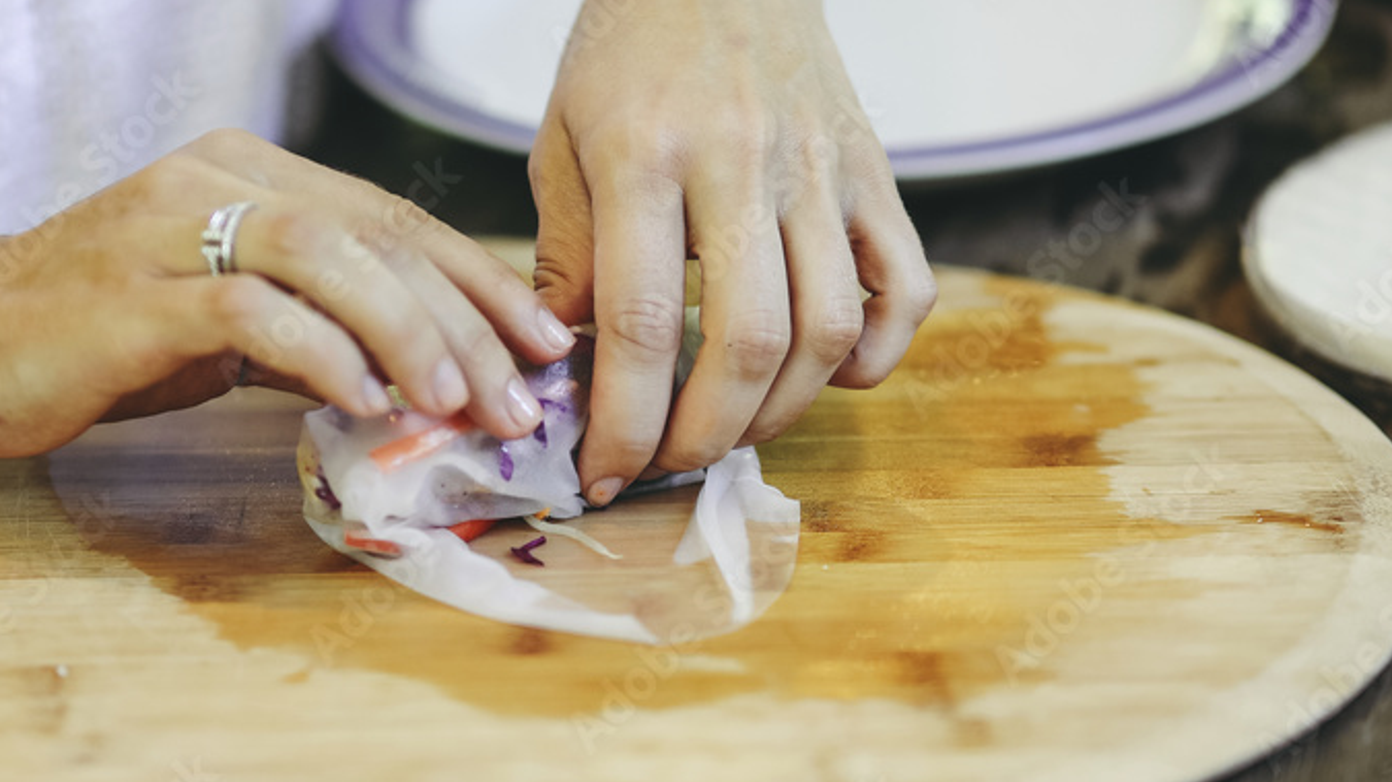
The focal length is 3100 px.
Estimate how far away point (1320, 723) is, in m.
0.611
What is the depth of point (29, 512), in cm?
68.5
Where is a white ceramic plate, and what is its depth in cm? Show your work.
Pixel: (912, 1)
Opposite edges: (343, 9), (1333, 1)
Apparent size = sqrt((1333 - 343)^2 + (9 - 1)^2) = 990 px
Physical size: about 27.3 cm
Distance = focal length * physical size / apparent size = 3100 * 27.3 / 990 = 85.5 cm
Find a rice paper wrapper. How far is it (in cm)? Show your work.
Pixel: (555, 576)
Opposite edges: (300, 473), (790, 572)
Apparent size = sqrt((790 - 300)^2 + (572 - 473)^2) = 500 px
Physical size: about 10.7 cm
Distance = focal length * physical size / apparent size = 3100 * 10.7 / 500 = 66.3 cm
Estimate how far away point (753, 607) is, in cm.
64.2
